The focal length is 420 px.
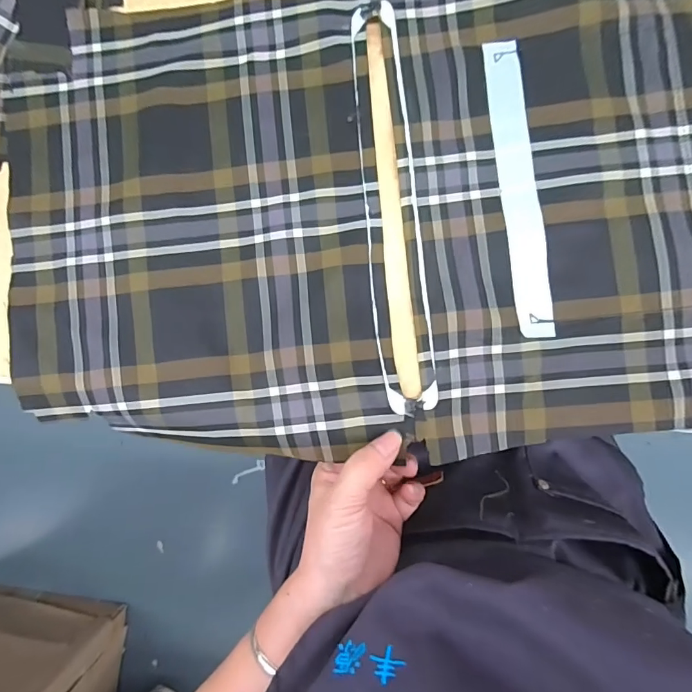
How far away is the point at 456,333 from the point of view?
0.978 ft

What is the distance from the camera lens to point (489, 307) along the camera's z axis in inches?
11.74

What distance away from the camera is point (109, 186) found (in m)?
0.312

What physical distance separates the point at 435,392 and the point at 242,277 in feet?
0.520

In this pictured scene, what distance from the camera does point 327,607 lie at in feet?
0.826

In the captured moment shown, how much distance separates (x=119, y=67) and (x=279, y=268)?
0.659ft

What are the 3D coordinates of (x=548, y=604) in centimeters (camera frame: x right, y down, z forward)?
(9.4, 12.3, 20.2)

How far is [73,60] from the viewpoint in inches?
12.58

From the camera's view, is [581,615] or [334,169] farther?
[334,169]

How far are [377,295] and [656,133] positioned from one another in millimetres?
220

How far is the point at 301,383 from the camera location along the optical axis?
28.5cm

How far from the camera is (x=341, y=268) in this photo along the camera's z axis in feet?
0.987

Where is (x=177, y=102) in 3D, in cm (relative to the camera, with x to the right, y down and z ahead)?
(-12.8, -18.2, 31.8)

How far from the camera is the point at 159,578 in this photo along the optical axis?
1456 millimetres

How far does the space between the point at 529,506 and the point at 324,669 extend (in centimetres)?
19.4

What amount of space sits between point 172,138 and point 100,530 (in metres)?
1.566

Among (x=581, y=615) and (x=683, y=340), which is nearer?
(x=581, y=615)

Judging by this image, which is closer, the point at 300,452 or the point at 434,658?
the point at 434,658

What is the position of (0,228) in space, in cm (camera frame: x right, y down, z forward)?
(-26.3, -8.9, 30.5)

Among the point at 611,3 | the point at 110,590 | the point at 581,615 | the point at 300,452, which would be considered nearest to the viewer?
the point at 581,615

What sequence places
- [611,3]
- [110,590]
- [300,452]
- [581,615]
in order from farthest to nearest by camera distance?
[110,590], [611,3], [300,452], [581,615]

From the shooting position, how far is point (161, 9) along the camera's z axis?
1.081ft

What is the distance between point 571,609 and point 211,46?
0.422m
